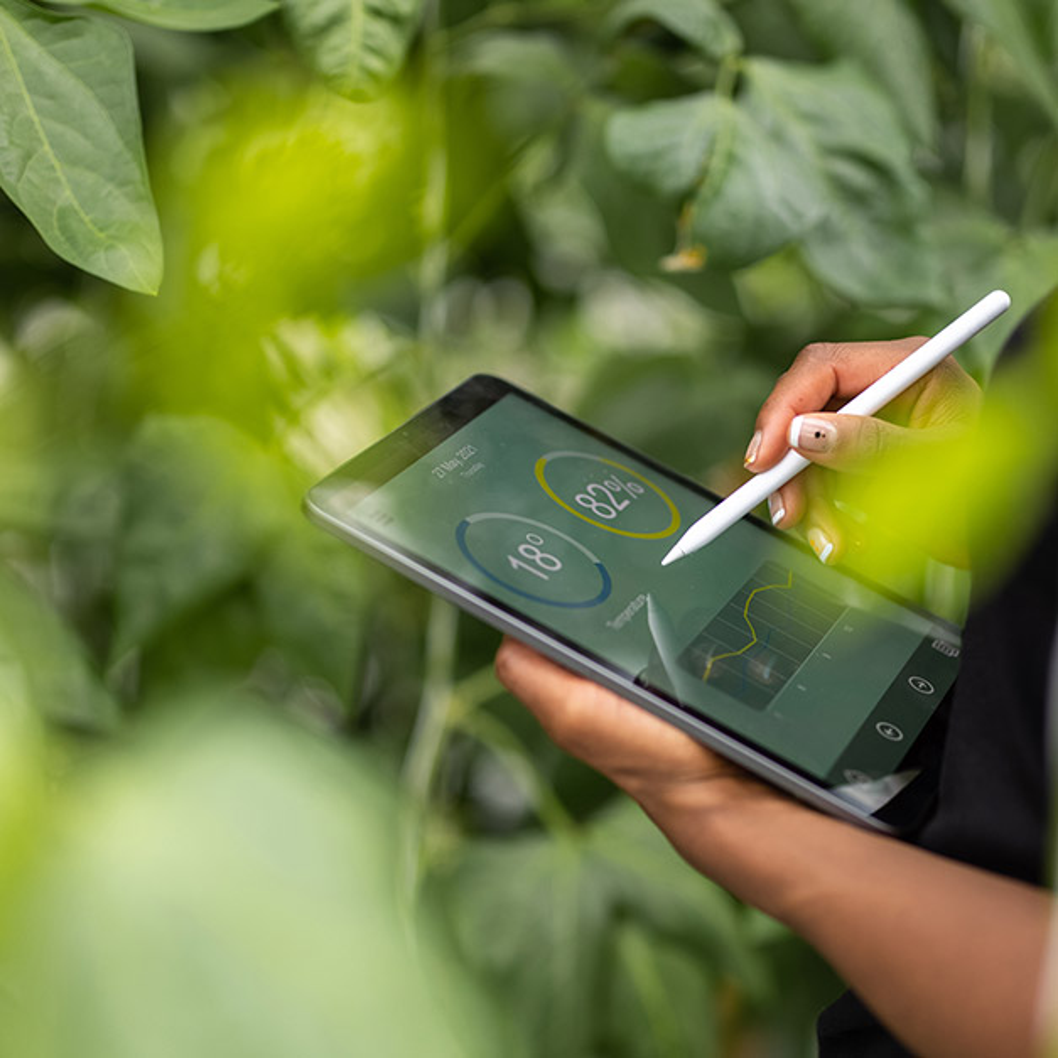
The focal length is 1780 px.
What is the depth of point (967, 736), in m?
0.578
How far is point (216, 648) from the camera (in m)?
0.736
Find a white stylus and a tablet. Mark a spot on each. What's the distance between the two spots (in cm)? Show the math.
White stylus: pixel (854, 405), depth: about 60.3 cm
Tablet: pixel (650, 620), depth: about 64.7 cm
Gap across the image: about 10.0 cm
Depth gap = 64.7 - 60.3 = 4.4 cm
Straight-line distance = sqrt(gap across the image^2 + depth gap^2) = sqrt(10.0^2 + 4.4^2) = 10.9 cm
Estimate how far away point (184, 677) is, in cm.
74.1
